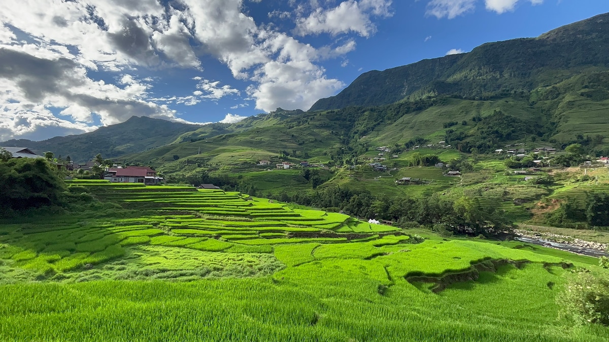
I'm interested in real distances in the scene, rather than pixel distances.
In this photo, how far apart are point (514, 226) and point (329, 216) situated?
55.3 m

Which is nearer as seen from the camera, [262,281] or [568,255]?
[262,281]

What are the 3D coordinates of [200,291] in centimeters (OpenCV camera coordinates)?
(-386, 447, 949)

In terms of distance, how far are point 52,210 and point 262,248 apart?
32372 millimetres

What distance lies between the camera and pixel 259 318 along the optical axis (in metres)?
7.08

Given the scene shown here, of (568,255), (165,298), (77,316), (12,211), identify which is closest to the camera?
(77,316)

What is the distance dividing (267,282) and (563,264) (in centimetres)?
3388

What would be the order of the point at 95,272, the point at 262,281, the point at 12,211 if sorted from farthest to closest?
the point at 12,211
the point at 95,272
the point at 262,281

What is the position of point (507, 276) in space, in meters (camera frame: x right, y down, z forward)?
(18.50, 9.61, 23.33)

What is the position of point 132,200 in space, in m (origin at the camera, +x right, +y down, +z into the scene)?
(-29.51, 5.14, 44.03)

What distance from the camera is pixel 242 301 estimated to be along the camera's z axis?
27.5 ft

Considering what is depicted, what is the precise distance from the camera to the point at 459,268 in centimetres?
2088

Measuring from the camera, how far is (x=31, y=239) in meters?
24.8

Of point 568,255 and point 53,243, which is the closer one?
point 53,243

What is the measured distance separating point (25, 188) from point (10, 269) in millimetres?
25039

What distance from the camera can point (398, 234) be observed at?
40344mm

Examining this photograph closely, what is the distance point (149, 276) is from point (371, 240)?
25.5 meters

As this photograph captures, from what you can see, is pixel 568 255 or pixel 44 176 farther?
pixel 568 255

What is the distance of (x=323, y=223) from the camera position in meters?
40.4

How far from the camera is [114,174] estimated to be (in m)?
70.7

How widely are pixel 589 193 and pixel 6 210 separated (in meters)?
126

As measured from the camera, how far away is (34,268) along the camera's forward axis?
17219 mm

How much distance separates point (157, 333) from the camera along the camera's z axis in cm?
571
